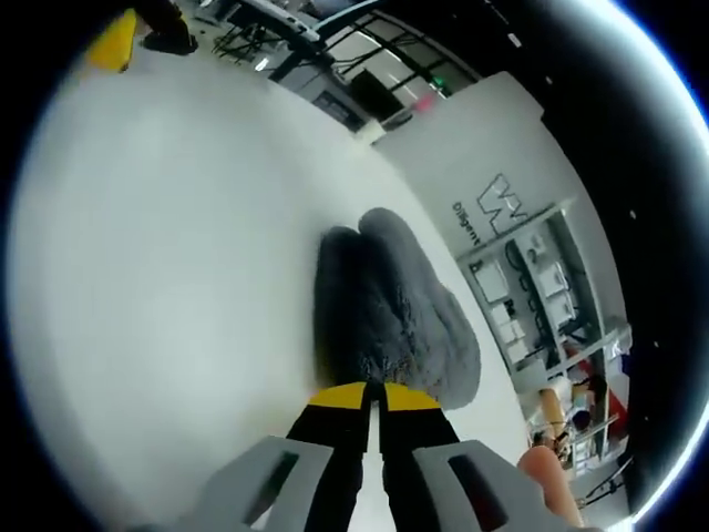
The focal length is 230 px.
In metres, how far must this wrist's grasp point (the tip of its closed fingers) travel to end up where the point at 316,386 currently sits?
0.044

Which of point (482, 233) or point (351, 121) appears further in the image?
point (482, 233)

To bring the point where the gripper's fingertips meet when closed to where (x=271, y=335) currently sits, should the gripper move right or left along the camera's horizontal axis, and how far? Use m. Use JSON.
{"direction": "left", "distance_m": 0.066}

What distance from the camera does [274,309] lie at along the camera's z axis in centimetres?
13.2

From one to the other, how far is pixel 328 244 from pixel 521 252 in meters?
2.101

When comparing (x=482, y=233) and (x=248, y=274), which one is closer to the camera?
(x=248, y=274)

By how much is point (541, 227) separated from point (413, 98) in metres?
2.460

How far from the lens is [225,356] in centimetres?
9.3

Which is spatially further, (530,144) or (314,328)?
(530,144)

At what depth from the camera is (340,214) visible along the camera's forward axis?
272mm

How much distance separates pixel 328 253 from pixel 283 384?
12.0cm

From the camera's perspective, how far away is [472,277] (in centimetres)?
208.8

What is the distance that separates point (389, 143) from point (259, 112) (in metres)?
2.589

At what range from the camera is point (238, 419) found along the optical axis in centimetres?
8.0

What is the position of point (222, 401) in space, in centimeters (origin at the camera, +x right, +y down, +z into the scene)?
(-6.5, 5.6, 7.9)

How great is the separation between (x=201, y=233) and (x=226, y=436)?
108 mm

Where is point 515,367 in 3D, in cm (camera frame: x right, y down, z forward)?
(170.0, 104.6, 217.0)

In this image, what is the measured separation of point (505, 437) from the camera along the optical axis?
44.3 centimetres

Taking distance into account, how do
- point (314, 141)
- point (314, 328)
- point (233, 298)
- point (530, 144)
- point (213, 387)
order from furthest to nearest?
1. point (530, 144)
2. point (314, 141)
3. point (314, 328)
4. point (233, 298)
5. point (213, 387)

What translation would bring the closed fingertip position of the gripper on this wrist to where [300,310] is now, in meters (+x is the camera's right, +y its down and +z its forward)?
(-0.056, -0.033, 0.023)

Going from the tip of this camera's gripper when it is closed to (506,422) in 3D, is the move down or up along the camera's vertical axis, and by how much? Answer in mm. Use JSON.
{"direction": "down", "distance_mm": 389}

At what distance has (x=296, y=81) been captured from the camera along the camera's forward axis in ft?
4.655

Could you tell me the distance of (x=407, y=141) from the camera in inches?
92.51

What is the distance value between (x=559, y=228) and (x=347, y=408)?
2608 mm

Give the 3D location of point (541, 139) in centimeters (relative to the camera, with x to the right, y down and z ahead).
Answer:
(200.2, -159.3, 180.1)

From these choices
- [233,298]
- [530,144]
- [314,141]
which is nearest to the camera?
[233,298]

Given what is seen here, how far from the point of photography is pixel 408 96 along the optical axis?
264.5cm
